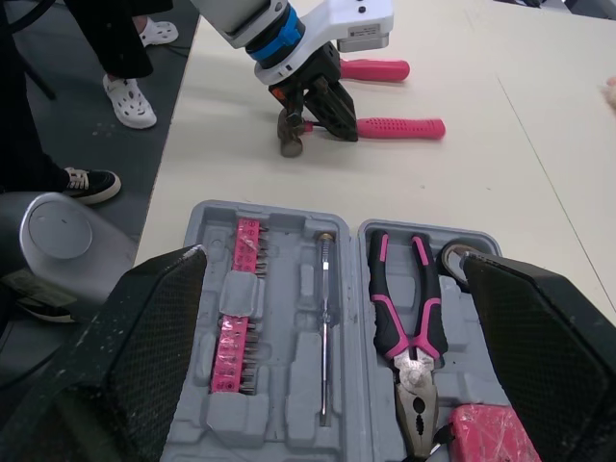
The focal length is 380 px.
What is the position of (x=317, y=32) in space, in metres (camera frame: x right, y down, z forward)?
(0.007, -0.161, 0.297)

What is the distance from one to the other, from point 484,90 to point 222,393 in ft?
1.519

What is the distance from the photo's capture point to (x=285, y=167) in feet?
1.144

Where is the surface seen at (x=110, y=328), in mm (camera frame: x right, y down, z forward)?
(-32, 15, 60)

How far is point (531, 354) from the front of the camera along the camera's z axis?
7.2 centimetres

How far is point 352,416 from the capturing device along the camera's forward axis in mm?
218

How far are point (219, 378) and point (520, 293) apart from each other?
0.188 m

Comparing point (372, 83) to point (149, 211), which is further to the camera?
point (372, 83)

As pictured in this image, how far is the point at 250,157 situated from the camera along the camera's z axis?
352 millimetres

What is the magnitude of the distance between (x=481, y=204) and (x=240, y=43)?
260 mm

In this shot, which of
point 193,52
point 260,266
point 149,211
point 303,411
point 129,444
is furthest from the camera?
point 193,52

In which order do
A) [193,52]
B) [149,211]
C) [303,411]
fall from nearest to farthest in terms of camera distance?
[303,411], [149,211], [193,52]

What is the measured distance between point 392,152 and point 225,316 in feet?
0.777

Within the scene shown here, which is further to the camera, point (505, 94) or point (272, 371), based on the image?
point (505, 94)

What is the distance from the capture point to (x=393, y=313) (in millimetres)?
257

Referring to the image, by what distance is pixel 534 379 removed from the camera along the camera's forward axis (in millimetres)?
71

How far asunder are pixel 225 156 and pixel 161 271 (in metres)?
0.291

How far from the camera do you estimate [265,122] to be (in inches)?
15.03

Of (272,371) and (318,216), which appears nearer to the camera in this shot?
(272,371)

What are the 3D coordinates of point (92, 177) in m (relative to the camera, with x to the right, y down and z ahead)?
(-0.618, -0.165, 1.069)

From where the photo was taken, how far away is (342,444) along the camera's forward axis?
0.696 ft

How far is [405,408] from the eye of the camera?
0.228m

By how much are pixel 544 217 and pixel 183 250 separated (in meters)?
0.374
